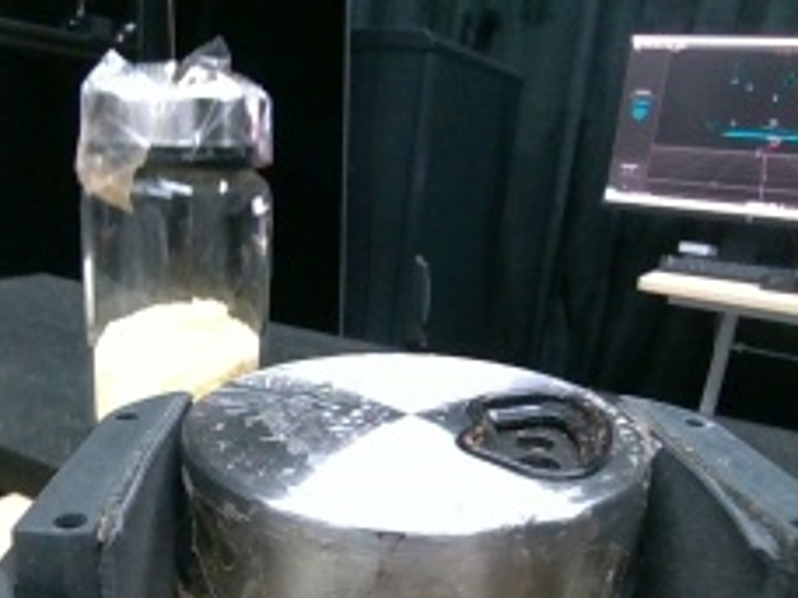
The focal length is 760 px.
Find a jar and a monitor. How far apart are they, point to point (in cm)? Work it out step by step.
Jar: pixel (173, 141), depth ≈ 20.6 cm
Monitor: pixel (782, 127), depth ≈ 152.3 cm
Gap across the image ≈ 105.8 cm
Depth gap = 152.3 - 20.6 = 131.7 cm
Total distance = sqrt(gap across the image^2 + depth gap^2) = sqrt(105.8^2 + 131.7^2) = 168.9 cm
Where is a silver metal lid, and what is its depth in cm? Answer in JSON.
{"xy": [414, 484], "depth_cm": 6.8}
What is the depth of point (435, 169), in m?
1.61
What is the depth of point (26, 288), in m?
0.46
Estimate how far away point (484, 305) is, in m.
2.09
